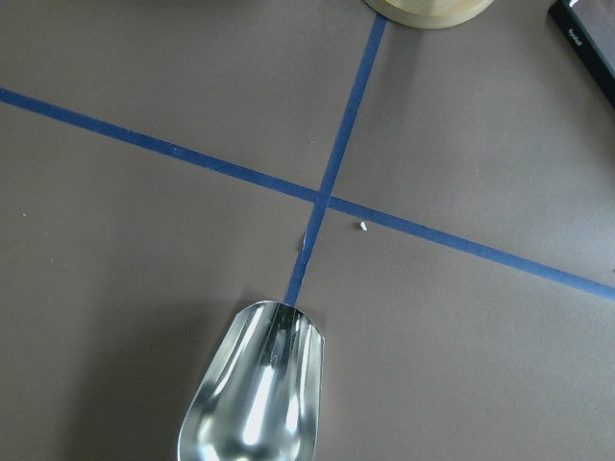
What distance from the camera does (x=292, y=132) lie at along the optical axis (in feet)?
1.167

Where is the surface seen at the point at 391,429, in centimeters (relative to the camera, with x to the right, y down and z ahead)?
(6.7, 16.2, 35.9)

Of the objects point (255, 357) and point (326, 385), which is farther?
point (326, 385)

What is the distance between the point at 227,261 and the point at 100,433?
16.3cm

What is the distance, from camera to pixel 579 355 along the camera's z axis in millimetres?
371

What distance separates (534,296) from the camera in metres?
0.369

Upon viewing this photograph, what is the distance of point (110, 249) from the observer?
34.4 centimetres

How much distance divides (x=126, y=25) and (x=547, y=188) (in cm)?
36.5

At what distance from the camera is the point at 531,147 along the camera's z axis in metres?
0.370

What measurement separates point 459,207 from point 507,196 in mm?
42

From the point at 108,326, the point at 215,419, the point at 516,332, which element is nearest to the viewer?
the point at 215,419

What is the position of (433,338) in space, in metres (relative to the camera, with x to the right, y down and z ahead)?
(0.102, 0.089, 0.362)

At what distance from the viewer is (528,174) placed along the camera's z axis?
0.370 meters

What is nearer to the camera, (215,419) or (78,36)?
(215,419)

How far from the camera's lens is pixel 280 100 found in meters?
0.355

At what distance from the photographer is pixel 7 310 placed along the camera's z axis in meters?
0.337

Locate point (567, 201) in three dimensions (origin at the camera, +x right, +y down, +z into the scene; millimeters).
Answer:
(217, -23, 372)

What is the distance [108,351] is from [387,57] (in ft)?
1.055

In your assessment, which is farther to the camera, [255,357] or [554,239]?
[554,239]

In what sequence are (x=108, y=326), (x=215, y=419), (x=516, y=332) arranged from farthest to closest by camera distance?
(x=516, y=332), (x=108, y=326), (x=215, y=419)

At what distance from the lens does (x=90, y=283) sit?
0.342 m

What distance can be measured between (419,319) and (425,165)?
0.126m

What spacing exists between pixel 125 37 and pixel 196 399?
28.1 centimetres
